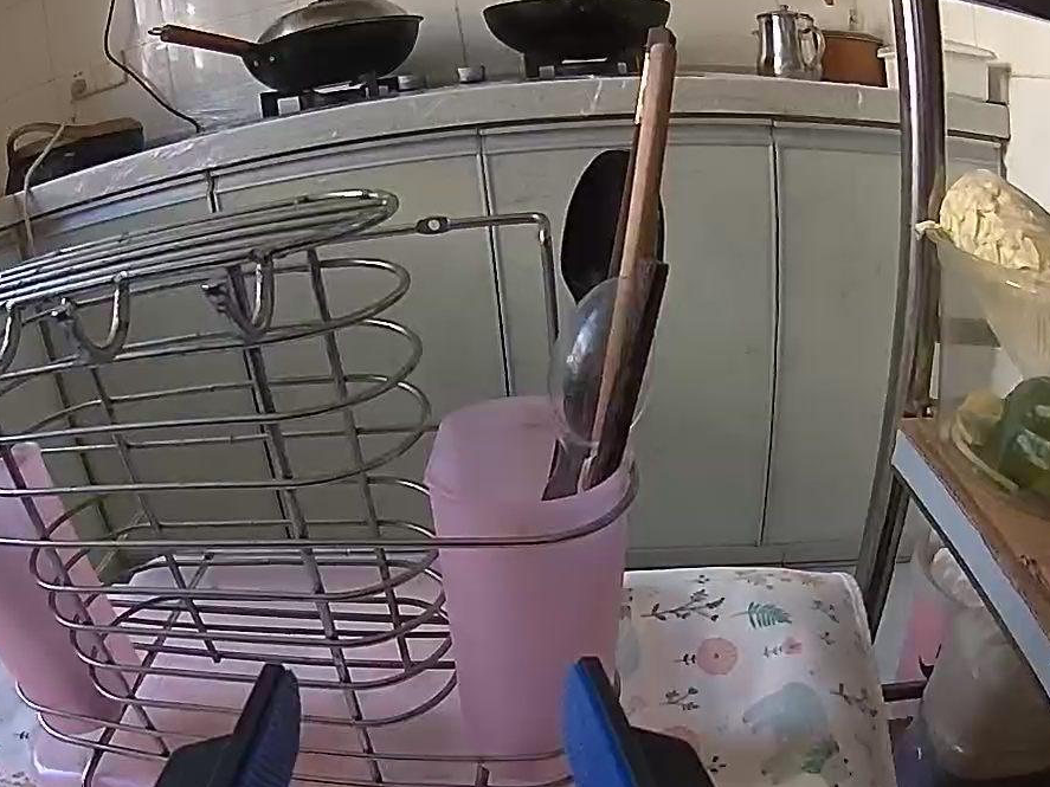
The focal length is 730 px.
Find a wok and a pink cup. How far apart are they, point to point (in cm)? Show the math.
Wok: at (339, 42), depth ≈ 102.3 cm
Pink cup: at (530, 608), depth ≈ 21.5 cm
Gap across the image ≈ 80.5 cm
Depth gap = 102.3 − 21.5 = 80.8 cm
Total distance = √(gap across the image² + depth gap²) = √(80.5² + 80.8²) = 114.1 cm
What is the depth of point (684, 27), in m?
1.179
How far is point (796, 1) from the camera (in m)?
1.093
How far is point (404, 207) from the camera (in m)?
0.936
